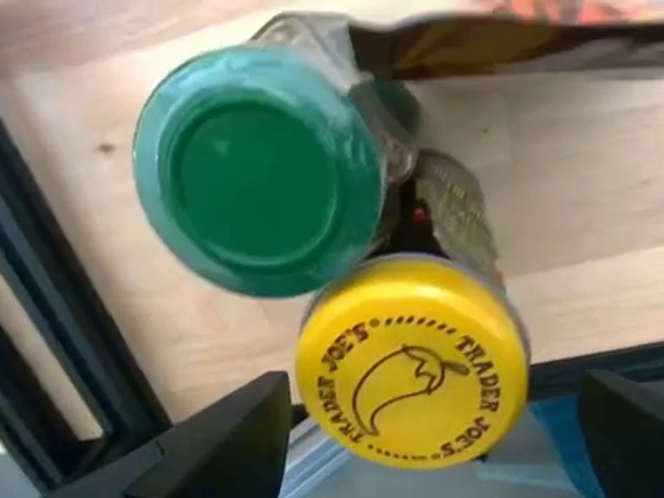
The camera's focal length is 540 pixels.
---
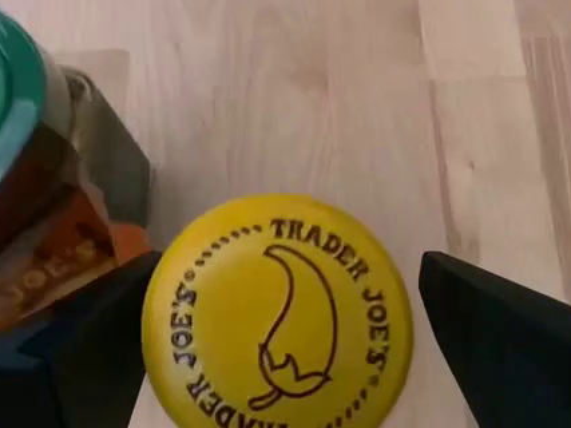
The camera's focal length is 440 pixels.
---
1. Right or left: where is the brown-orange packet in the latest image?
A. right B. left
B.
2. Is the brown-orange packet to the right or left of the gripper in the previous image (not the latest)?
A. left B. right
B.
